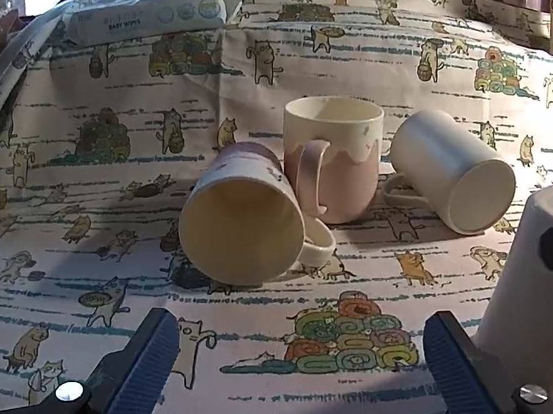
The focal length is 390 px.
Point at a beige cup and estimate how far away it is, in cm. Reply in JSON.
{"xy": [347, 125], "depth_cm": 27.5}
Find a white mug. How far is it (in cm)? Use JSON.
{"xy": [245, 230], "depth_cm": 23.9}
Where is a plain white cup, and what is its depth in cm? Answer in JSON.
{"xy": [458, 176], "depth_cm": 28.0}
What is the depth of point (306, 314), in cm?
23.3
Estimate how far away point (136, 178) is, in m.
0.409
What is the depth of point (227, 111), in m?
0.423
